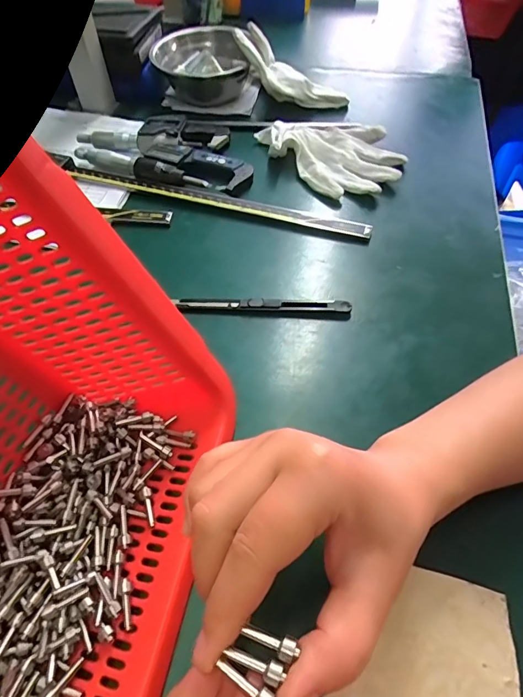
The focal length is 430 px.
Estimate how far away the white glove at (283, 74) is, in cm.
49.6
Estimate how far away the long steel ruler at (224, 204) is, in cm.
41.4
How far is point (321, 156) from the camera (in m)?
0.434
